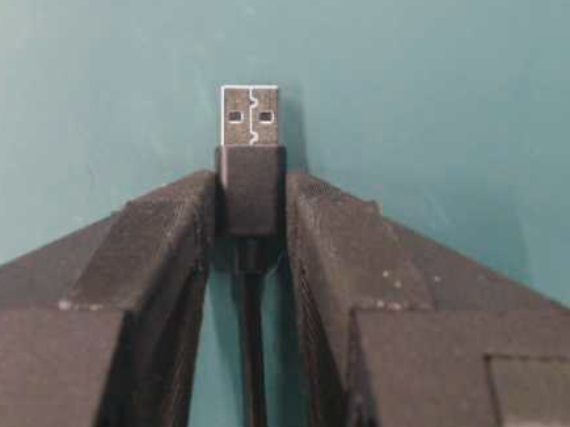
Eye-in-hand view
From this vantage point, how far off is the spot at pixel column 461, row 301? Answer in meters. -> The camera is 0.088 m from the spot at pixel column 461, row 301.
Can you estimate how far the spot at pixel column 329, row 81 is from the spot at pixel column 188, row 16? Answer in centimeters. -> Approximately 2.7 cm.
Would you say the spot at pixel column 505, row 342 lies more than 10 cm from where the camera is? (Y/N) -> N
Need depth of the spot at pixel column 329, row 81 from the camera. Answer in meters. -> Maybe 0.148 m.
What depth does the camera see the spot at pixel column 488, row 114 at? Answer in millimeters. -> The spot at pixel column 488, row 114 sits about 147 mm away.
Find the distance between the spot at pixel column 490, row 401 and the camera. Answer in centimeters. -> It's 7.1 cm away.
